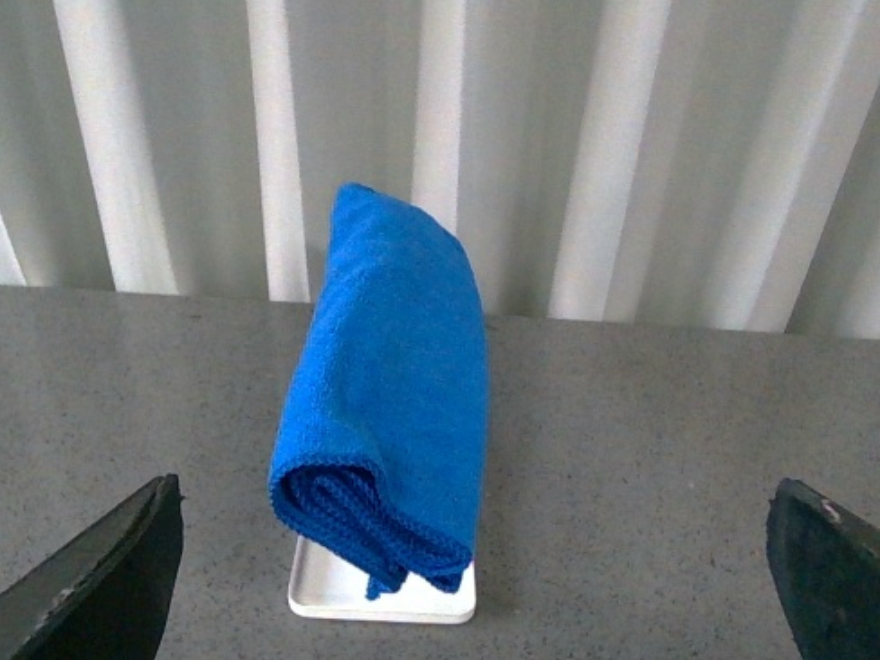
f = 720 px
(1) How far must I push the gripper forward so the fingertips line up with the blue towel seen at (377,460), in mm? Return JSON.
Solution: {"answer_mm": 163}
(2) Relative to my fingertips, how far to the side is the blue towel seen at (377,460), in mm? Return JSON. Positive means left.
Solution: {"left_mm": 19}
